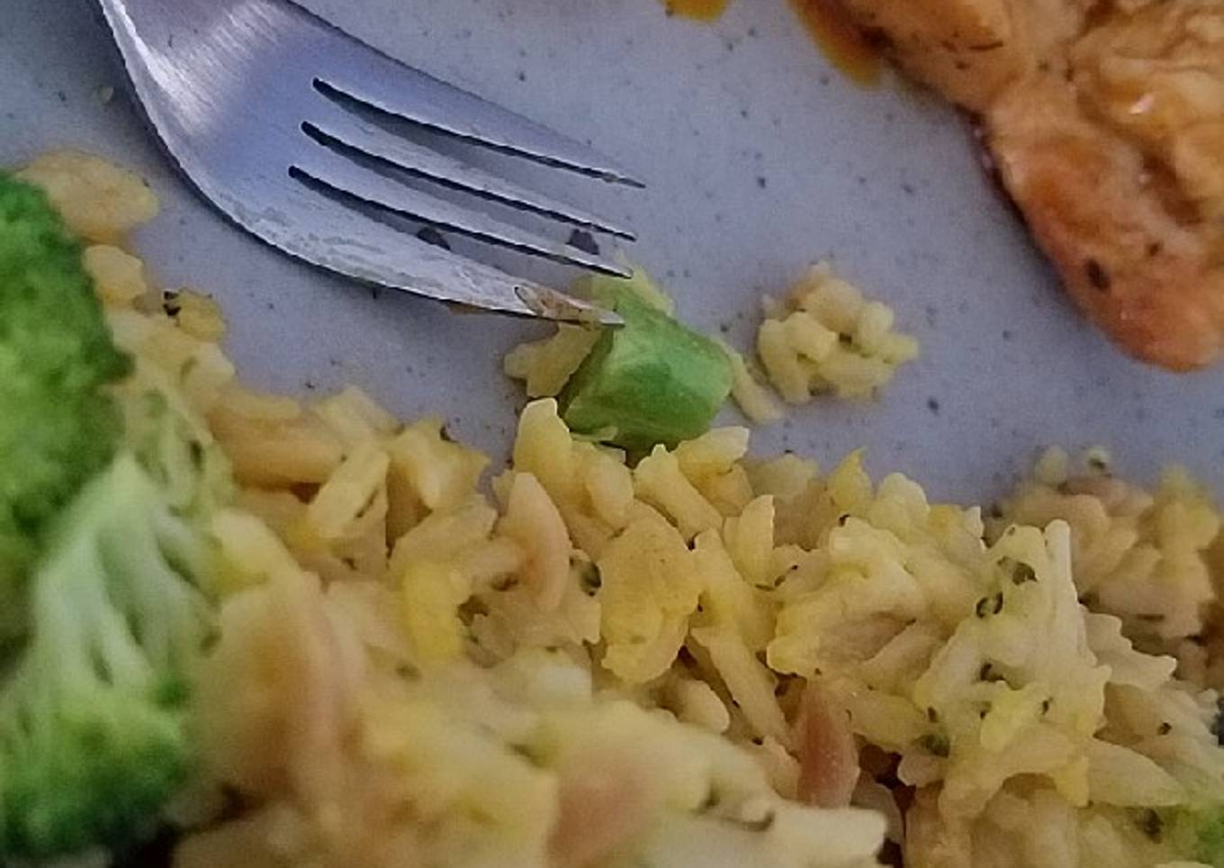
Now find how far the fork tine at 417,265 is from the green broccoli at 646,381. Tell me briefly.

My estimate is 0.031 m.

